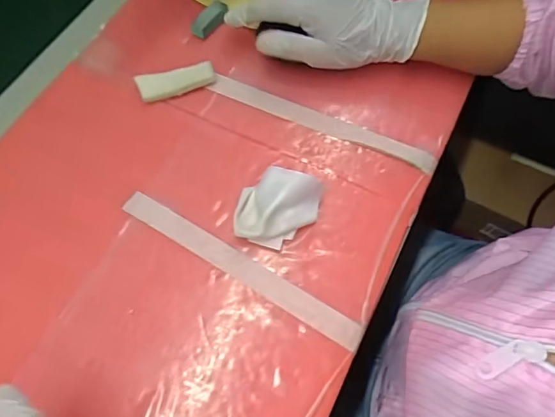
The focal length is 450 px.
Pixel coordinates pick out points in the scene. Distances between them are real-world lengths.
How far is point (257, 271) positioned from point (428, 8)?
25.4 cm

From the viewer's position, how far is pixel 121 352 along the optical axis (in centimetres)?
31.6

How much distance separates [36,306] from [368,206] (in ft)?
0.86

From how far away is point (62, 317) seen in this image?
1.058 feet

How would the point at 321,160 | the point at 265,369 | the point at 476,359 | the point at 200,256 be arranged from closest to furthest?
the point at 476,359 < the point at 265,369 < the point at 200,256 < the point at 321,160

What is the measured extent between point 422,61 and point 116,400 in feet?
1.20

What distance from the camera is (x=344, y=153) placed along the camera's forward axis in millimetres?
382

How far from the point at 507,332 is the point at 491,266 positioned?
120mm

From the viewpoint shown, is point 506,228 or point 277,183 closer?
point 277,183

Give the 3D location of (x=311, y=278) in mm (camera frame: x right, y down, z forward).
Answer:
(26, 53, 338)

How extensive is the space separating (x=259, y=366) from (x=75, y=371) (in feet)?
0.41

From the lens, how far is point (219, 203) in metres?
0.36

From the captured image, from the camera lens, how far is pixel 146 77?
0.40 m

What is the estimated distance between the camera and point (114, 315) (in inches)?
12.81

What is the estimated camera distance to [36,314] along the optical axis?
323 millimetres

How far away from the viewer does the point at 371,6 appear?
0.38m

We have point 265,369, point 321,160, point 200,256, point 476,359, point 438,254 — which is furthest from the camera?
point 438,254

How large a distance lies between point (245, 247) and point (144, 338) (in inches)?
3.84

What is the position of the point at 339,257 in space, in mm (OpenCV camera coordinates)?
(47, 38, 346)

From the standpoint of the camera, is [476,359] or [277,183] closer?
[476,359]

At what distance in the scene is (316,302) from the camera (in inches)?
13.00

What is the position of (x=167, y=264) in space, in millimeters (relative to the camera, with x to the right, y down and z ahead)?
(-83, 43, 343)

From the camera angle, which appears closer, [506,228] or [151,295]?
[151,295]
